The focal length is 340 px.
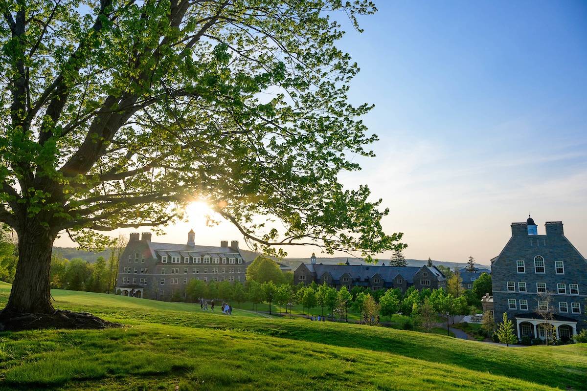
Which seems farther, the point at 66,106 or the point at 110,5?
the point at 66,106

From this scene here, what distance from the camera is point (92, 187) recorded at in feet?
33.2

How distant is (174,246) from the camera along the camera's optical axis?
75.3m

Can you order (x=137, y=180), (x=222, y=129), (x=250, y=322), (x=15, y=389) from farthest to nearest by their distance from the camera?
(x=250, y=322), (x=137, y=180), (x=222, y=129), (x=15, y=389)

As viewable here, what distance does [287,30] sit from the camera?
497 inches

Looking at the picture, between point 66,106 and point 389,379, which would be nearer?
point 389,379

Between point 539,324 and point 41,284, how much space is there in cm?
5549

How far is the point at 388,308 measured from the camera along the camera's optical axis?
5434cm

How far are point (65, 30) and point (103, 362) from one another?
449 inches

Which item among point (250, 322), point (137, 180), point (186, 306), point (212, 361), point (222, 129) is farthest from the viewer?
point (186, 306)

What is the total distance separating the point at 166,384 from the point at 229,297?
199ft

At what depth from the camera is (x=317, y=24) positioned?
1223 cm

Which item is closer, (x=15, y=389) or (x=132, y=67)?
(x=15, y=389)

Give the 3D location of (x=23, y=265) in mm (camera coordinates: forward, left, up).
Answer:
(10992, 8843, -2281)

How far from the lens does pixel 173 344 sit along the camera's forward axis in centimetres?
1047

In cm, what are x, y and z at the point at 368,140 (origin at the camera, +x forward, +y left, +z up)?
(1128, -252, 186)

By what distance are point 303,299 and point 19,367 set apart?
5392 centimetres

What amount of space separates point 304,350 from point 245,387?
503cm

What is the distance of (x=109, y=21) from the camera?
26.2 feet

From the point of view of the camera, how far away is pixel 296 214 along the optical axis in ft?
33.7

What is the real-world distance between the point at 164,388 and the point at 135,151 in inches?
362

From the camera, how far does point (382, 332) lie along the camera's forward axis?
70.2 feet

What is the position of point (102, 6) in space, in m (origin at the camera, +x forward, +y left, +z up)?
(10.88, 6.17, 6.14)
